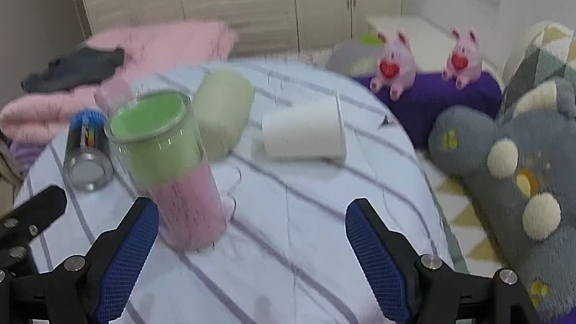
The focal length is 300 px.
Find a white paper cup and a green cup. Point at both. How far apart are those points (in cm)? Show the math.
White paper cup: at (308, 130), depth ≈ 30.4 cm
Green cup: at (154, 132), depth ≈ 18.7 cm
Gap in the image plane ≈ 12.1 cm
Depth gap = 30.4 − 18.7 = 11.7 cm
Total distance = √(gap in the image plane² + depth gap²) = √(12.1² + 11.7²) = 16.8 cm
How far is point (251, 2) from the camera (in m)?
1.939
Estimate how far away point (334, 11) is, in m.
1.940
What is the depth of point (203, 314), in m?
0.198
